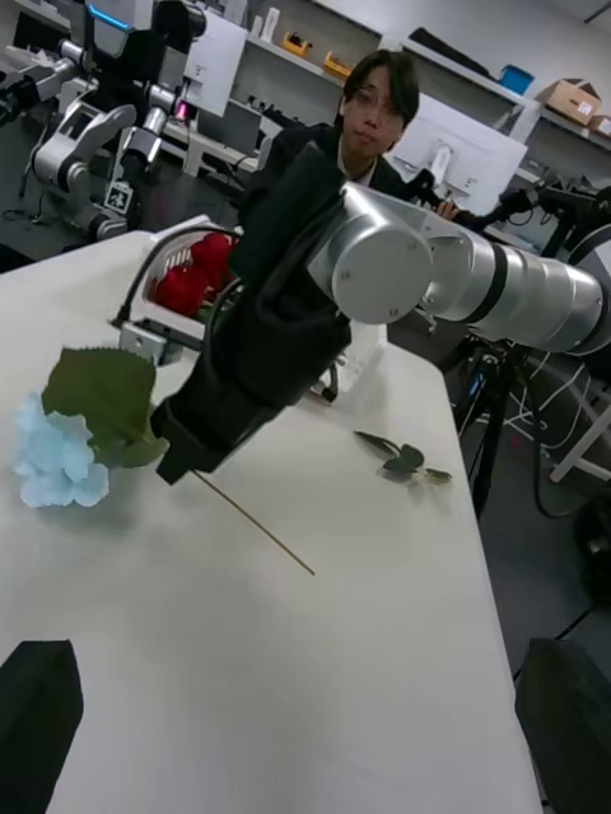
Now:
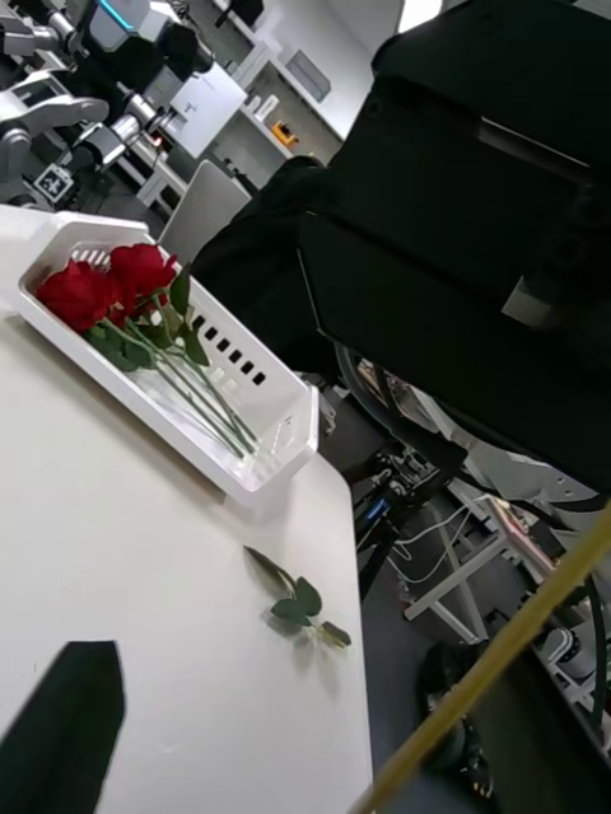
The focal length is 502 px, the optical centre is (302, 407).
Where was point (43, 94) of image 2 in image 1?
[82, 122]
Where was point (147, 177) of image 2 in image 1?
[185, 149]
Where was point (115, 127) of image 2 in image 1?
[147, 125]
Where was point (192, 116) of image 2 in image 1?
[205, 76]
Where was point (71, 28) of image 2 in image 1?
[81, 49]
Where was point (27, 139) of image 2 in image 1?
[85, 168]
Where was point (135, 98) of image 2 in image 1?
[153, 89]
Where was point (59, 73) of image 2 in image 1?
[86, 96]
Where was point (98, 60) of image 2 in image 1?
[112, 69]
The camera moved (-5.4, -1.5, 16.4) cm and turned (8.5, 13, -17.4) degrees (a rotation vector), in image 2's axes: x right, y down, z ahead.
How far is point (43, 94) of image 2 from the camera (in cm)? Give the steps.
Same point in image 1: (82, 122)
Lens distortion: small
Corrected for the turn = (82, 122) rotated by (-8.5, -13, 17.4) degrees = (50, 118)
Parallax in y = 118 − 94 = 24 px
Pixels from centre = 118 − 407 = -289 px
Depth = (focal length × move down − pixels from centre × move ahead) ÷ parallax = (502 × (-1.5) − (-289) × 16.4) ÷ 24 = (-753 − (-4739.6)) ÷ 24 = 3986.6 ÷ 24 = 166.1 cm
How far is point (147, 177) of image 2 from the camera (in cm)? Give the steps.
Same point in image 1: (185, 149)
Lens distortion: small
Corrected for the turn = (185, 149) rotated by (-8.5, -13, 17.4) degrees = (145, 184)
Parallax in y = 184 − 177 = 7 px, too small to triangulate
Estimated depth ≈ 518.8 cm
